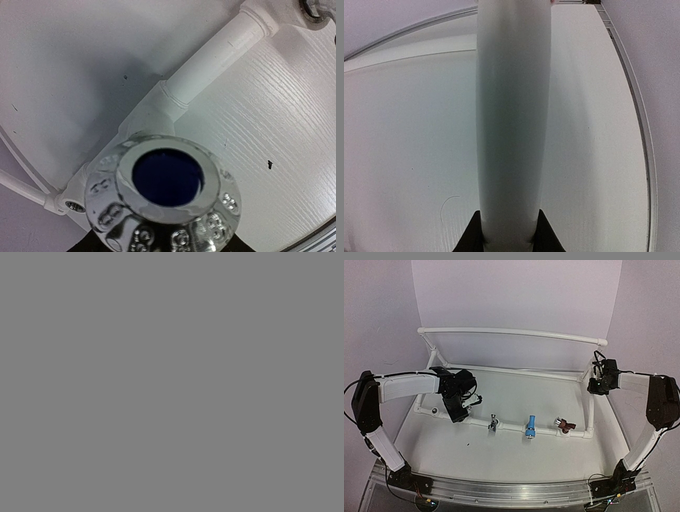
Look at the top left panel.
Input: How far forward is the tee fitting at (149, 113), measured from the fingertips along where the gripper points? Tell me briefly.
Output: 7.0cm ahead.
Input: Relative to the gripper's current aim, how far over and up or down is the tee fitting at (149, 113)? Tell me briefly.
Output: Shift 1.2cm left and 3.2cm up.
